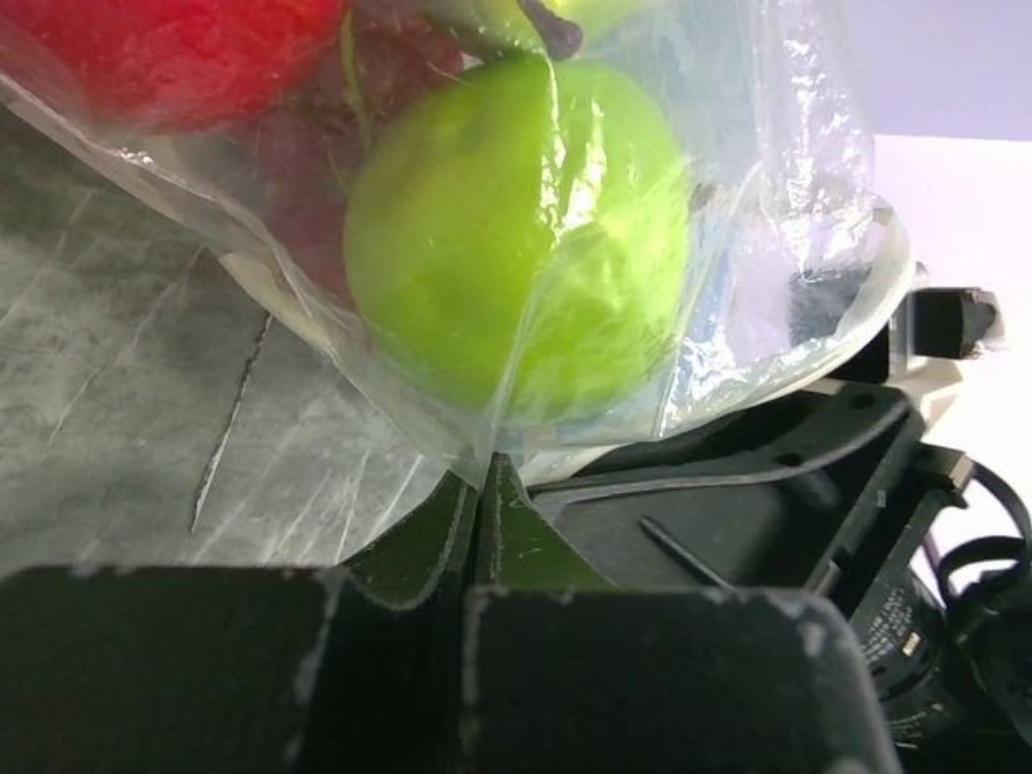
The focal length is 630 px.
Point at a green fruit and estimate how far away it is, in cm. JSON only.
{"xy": [518, 234], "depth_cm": 10.7}
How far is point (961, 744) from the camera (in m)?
0.225
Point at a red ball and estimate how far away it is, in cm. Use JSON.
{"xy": [195, 41], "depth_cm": 10.5}
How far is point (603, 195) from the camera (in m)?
0.111
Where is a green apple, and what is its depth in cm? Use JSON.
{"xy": [489, 24], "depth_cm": 10.4}
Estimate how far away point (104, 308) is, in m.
0.161
